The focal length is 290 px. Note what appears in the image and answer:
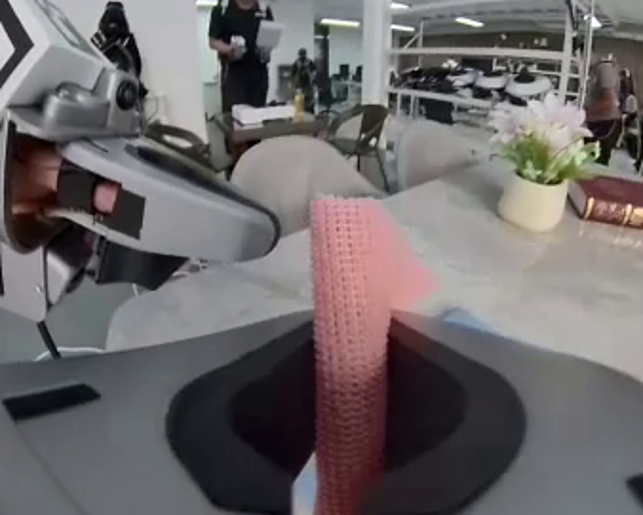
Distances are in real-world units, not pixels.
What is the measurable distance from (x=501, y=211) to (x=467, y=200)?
76 mm

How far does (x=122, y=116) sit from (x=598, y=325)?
1.489 ft

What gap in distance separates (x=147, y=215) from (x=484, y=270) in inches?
14.15

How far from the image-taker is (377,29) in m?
2.374

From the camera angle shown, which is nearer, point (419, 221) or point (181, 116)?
point (419, 221)

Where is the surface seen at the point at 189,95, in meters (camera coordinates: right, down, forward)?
(-1.546, -1.697, 2.746)

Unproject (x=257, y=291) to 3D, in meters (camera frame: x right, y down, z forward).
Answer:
(-0.072, 0.040, 0.339)

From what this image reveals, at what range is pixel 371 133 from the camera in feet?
6.548

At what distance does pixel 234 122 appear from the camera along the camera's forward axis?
1607mm

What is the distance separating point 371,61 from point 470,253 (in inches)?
124.18

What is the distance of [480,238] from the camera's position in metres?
0.395

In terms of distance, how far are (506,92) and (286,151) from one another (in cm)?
213.3

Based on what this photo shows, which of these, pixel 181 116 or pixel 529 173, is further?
pixel 181 116

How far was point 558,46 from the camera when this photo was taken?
10.340 feet

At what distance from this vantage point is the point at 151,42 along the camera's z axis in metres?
2.288

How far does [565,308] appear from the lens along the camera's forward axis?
269 millimetres

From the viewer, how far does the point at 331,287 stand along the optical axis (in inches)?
3.35

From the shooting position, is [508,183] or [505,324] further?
[508,183]

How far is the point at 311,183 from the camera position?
0.692 m

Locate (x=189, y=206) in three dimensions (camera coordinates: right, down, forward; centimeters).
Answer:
(-5.7, -2.0, 11.9)

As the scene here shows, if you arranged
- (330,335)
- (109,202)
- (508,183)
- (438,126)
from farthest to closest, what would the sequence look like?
(438,126) > (508,183) > (109,202) > (330,335)

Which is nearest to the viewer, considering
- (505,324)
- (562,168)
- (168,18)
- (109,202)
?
(109,202)

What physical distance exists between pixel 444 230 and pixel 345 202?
37.6 centimetres
